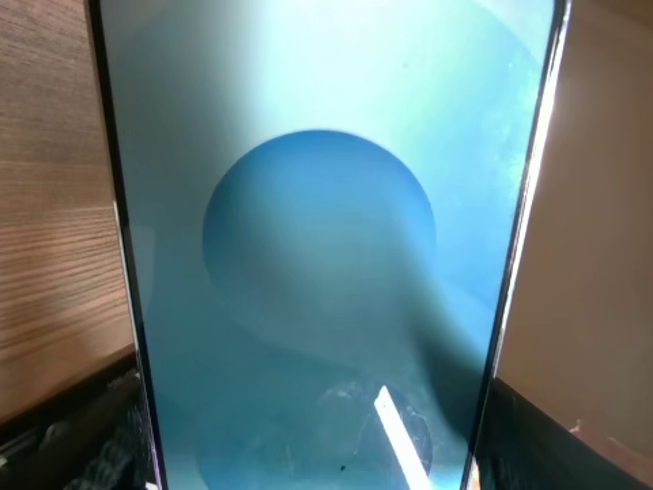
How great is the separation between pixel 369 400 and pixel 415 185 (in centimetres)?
4.5

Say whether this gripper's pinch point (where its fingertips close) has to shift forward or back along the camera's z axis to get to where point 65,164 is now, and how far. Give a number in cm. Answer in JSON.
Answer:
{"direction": "forward", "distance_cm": 17.8}

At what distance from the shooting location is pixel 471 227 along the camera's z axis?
0.08 m

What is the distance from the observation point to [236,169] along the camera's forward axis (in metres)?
0.07

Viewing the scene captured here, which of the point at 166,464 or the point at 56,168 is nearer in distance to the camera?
the point at 166,464

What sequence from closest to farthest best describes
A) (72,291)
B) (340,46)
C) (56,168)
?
(340,46)
(56,168)
(72,291)

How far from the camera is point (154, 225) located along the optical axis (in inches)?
3.06

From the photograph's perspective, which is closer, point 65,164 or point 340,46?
point 340,46

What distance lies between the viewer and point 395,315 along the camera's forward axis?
8.5cm

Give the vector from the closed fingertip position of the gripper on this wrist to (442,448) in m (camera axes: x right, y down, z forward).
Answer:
(0.029, 0.010, 0.000)

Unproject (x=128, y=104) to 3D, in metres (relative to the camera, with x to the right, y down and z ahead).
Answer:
(-0.032, -0.023, 0.070)

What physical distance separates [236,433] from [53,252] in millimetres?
282

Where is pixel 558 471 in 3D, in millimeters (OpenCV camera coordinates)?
(35, 34, 67)

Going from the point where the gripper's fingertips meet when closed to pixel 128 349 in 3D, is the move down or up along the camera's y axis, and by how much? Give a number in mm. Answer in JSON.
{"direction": "down", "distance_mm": 89}

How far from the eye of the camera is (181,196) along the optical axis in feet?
0.25

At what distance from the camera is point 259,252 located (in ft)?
0.26

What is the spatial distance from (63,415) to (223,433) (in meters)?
0.44

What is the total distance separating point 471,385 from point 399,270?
0.099 ft

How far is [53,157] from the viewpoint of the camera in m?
0.26

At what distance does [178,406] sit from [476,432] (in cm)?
6.3

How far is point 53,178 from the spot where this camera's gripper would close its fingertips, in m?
0.26

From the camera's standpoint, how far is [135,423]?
87 mm

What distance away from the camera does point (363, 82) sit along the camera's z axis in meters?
0.07

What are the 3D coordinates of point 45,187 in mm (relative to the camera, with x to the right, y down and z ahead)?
(-177, -36, 271)

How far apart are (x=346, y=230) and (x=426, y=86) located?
0.089 feet

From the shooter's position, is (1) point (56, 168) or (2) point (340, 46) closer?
(2) point (340, 46)

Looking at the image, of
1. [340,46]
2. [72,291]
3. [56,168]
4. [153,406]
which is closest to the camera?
[340,46]
